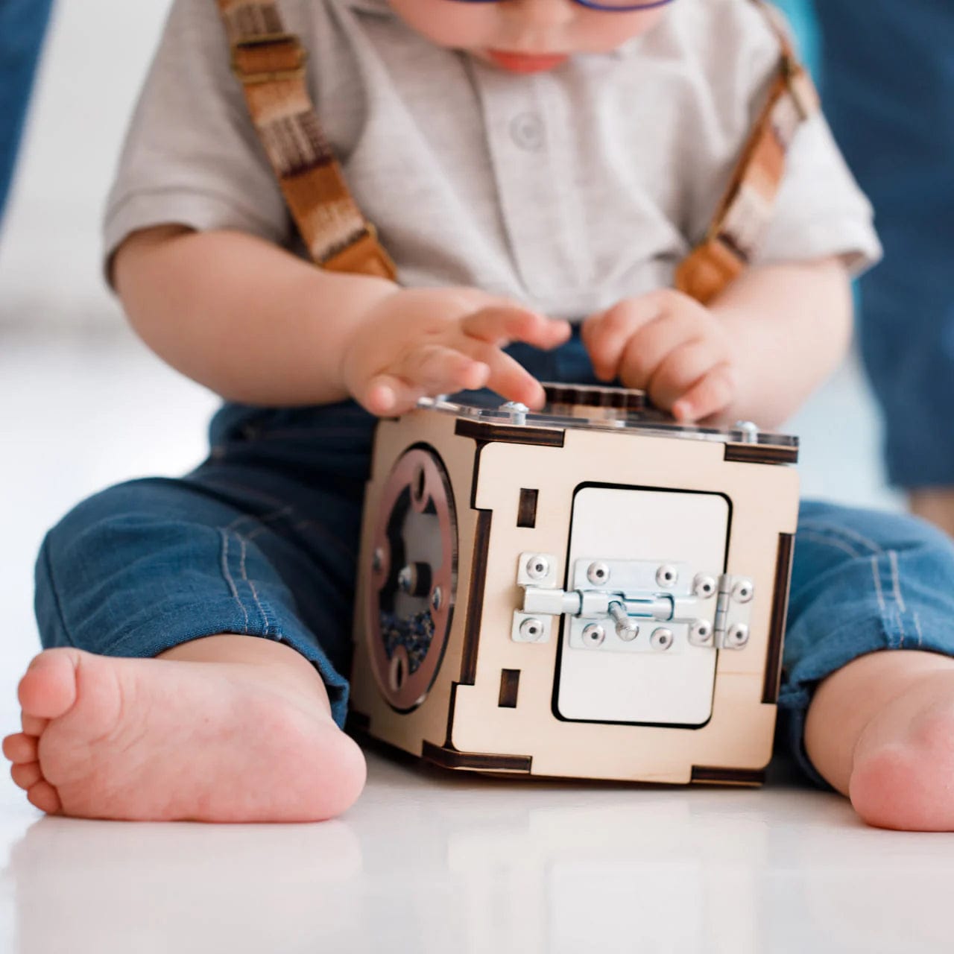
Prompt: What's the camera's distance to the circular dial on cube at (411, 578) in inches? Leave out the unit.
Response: 29.9

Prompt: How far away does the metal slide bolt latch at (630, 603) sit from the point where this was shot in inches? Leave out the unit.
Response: 28.7

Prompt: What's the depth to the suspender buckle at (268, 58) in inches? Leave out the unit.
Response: 34.3

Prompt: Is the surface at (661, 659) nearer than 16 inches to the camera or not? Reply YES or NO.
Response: NO

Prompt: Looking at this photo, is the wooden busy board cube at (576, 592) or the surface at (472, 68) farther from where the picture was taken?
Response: surface at (472, 68)

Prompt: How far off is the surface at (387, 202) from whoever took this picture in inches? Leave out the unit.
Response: 35.0

